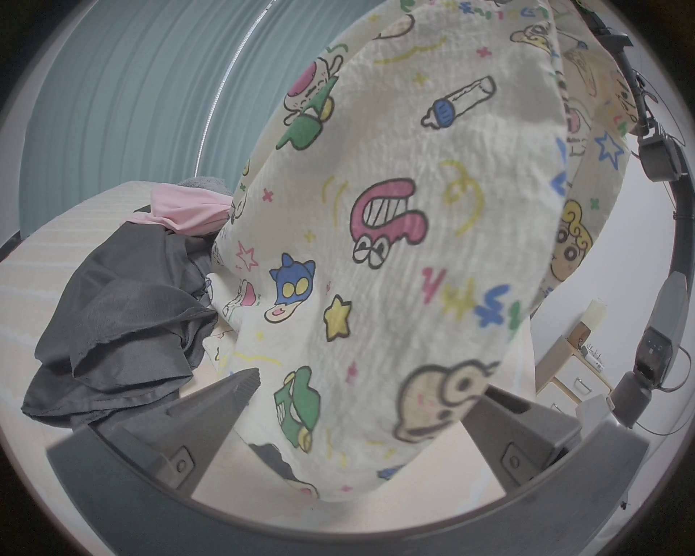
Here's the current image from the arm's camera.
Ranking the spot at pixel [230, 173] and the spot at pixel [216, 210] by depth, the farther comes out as the spot at pixel [230, 173].
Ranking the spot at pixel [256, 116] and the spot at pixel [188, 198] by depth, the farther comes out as the spot at pixel [256, 116].
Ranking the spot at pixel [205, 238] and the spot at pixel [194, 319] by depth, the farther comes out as the spot at pixel [205, 238].
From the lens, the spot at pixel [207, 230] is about 19.9 centimetres away.
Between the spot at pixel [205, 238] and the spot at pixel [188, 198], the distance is 6.1 centimetres.
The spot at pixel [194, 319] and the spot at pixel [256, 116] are 146.8 centimetres apart.
